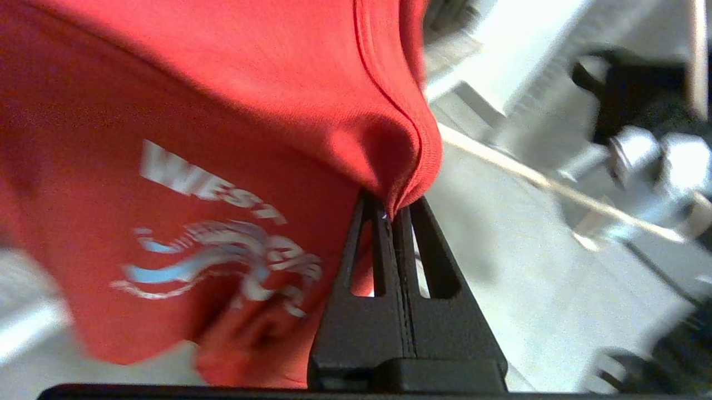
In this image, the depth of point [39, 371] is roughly 71 cm.
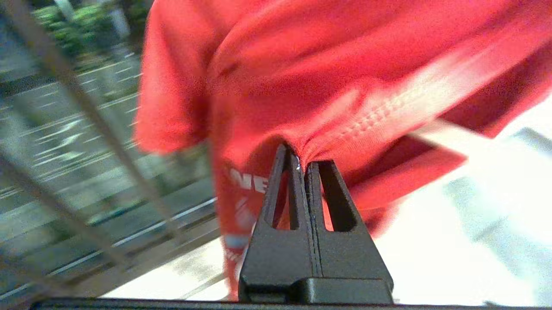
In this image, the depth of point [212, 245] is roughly 71 cm.
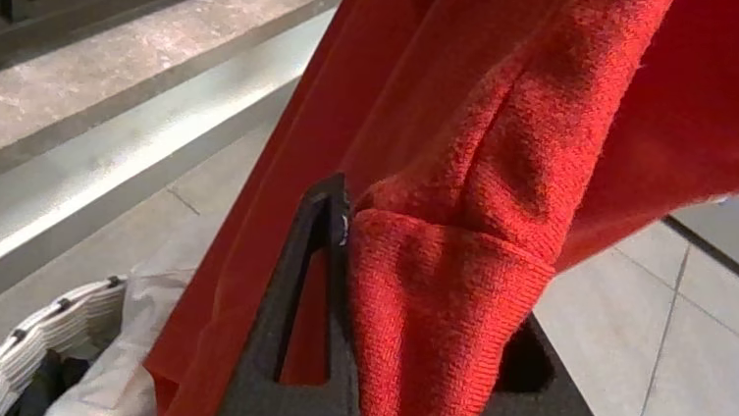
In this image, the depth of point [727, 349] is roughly 123 cm.
